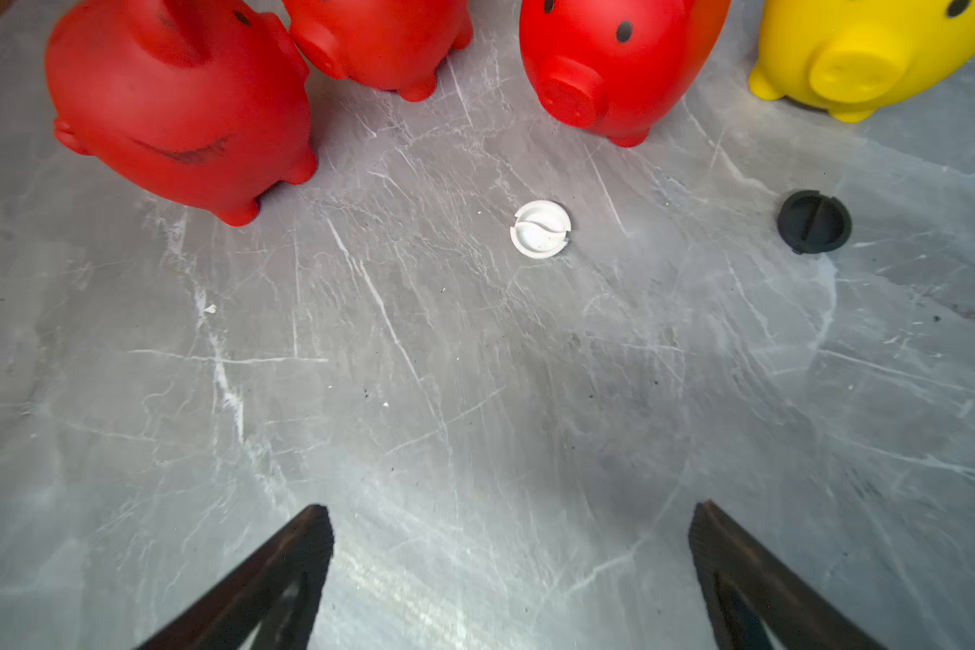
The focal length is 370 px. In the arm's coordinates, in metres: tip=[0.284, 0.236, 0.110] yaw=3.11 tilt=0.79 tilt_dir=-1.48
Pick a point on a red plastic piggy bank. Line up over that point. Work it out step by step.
Red plastic piggy bank: pixel (614, 55)
Where the gripper would land: (535, 485)
Gap right in the image ≈ 0.043 m
Gap up in the image ≈ 0.174 m
Image right, in the arm's axes = (cos(yaw), sin(yaw)) = (cos(3.11), sin(3.11)) = (-1.000, 0.032)
Image up, in the arm's axes = (-sin(yaw), cos(yaw)) = (-0.032, -1.000)
Move = gap right × image right + gap up × image up = 0.043 × (-1.000, 0.032) + 0.174 × (-0.032, -1.000) = (-0.049, -0.173) m
Target = tip + move = (0.284, 0.236) + (-0.049, -0.173) = (0.235, 0.063) m
Distance to move = √((-0.049)² + (-0.173)²) = 0.180 m
Lined up to begin with (within 0.02 m)? 0.180 ≥ 0.02, so no
